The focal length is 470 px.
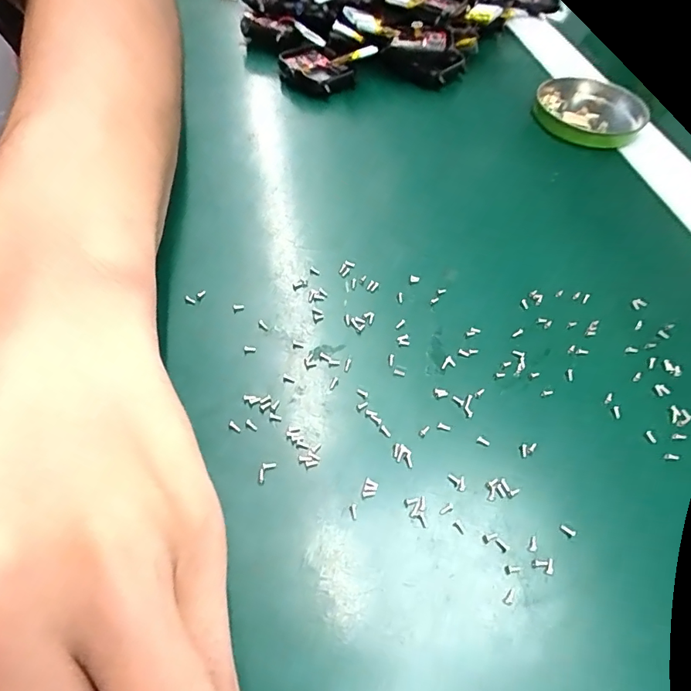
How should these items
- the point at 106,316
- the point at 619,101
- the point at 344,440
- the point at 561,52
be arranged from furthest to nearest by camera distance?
the point at 561,52 → the point at 619,101 → the point at 344,440 → the point at 106,316

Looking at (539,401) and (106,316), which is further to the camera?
(539,401)

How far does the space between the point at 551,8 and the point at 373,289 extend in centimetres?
35.1

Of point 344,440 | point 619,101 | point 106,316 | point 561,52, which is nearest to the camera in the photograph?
point 106,316

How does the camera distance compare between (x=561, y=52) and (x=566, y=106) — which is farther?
(x=561, y=52)

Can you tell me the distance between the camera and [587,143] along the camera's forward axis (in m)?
0.283

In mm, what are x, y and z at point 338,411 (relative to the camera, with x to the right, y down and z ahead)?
(-3, 24, 173)

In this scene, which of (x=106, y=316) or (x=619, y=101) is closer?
(x=106, y=316)

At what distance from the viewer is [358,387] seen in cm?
17.6

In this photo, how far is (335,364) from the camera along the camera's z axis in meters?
0.182

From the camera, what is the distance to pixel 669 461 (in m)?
0.167

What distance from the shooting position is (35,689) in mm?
71

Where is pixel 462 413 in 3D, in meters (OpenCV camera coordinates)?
(0.043, 0.025, 0.174)

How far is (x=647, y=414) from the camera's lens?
17.7 cm

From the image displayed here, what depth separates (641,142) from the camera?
316 mm

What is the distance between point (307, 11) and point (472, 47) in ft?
0.381

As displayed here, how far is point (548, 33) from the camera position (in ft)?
1.405

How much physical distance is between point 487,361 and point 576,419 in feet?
0.125

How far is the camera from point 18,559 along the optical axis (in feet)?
0.237

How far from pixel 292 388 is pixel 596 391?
4.56 inches

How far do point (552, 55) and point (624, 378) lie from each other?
0.435 meters

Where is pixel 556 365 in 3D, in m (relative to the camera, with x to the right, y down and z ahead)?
(0.083, 0.008, 0.187)
